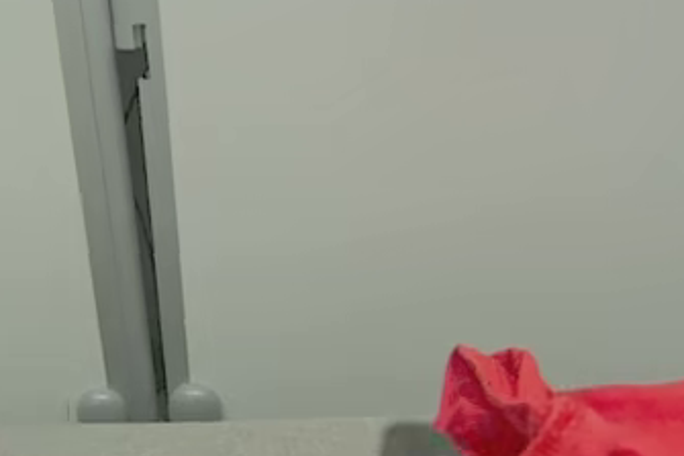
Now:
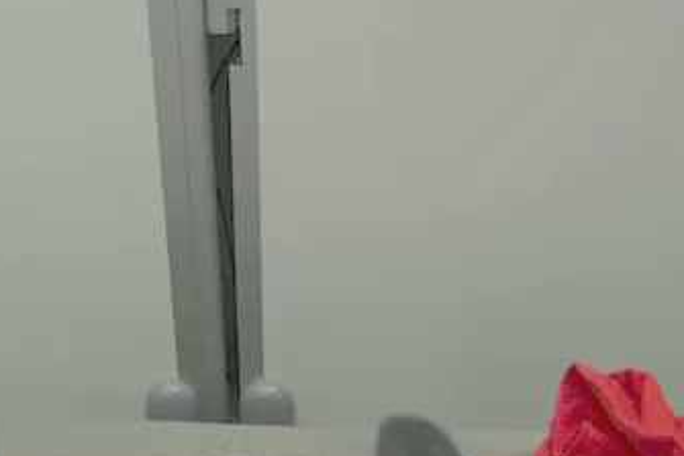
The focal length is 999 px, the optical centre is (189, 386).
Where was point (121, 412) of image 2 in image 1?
[53, 418]
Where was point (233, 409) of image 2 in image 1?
[162, 412]
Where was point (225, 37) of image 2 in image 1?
[133, 53]
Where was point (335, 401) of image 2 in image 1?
[263, 402]
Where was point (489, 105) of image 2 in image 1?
[388, 109]
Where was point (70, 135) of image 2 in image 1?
out of view
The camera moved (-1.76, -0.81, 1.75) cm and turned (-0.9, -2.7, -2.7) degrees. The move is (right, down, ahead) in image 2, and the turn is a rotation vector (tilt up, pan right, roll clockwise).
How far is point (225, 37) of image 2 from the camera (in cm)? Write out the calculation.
Match in image 1: (133, 53)
Lens distortion: small
Without the rotation = (133, 53) rotated by (0.9, 2.7, 2.7) degrees = (196, 35)
Parallax in x = 196 - 225 = -29 px
Pixels from centre = 196 - 189 = 7 px
Depth = (focal length * move right - pixels from centre * move ahead) / parallax = (999 * (-1.76) - 7 * 1.75) / (-29) = (-1758.24 - 12.25) / (-29) = -1770.49 / (-29) = 61.1 cm
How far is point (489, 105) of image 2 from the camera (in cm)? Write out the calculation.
Match in image 1: (388, 109)
Lens distortion: small
Without the rotation = (388, 109) rotated by (0.9, 2.7, 2.7) degrees = (452, 100)
Parallax in x = 452 - 489 = -37 px
Pixels from centre = 452 - 189 = 263 px
Depth = (focal length * move right - pixels from centre * move ahead) / parallax = (999 * (-1.76) - 263 * 1.75) / (-37) = (-1758.24 - 460.25) / (-37) = -2218.49 / (-37) = 60.0 cm
